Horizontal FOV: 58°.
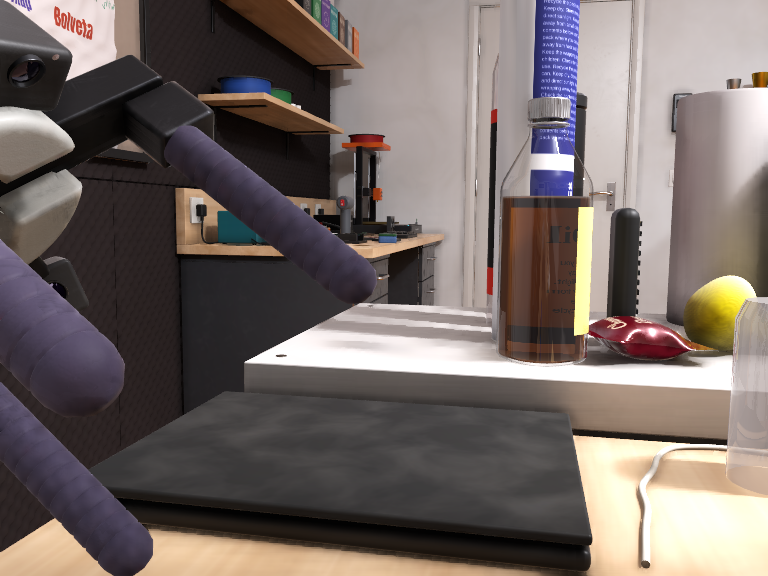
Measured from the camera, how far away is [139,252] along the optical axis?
2.024 metres

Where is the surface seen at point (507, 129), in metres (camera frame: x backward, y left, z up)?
(-0.639, -0.114, 0.146)

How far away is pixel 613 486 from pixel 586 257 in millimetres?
205

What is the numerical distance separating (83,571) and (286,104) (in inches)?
91.76

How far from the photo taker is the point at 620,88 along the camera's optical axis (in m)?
3.558

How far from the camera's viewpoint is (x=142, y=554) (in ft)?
0.726

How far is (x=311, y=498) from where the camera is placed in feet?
1.148

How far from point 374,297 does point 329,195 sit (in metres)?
1.676

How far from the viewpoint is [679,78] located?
3494mm

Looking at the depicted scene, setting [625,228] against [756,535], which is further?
[625,228]

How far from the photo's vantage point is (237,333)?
2236 mm

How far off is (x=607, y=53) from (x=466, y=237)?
1.180 metres

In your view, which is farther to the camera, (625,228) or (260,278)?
(260,278)

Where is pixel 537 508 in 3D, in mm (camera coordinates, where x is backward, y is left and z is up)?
(-340, -75, -108)

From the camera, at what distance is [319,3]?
2897mm

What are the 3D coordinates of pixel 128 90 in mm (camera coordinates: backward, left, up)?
(-255, 94, 73)

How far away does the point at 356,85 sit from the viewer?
3.835 m

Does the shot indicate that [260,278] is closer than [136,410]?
No

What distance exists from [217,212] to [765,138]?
1.811 meters

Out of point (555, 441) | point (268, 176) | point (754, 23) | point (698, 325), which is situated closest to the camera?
point (555, 441)

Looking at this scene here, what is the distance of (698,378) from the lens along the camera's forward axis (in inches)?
20.76

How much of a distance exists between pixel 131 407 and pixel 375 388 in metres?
1.660

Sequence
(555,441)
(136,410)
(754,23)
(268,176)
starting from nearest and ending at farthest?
1. (555,441)
2. (136,410)
3. (268,176)
4. (754,23)
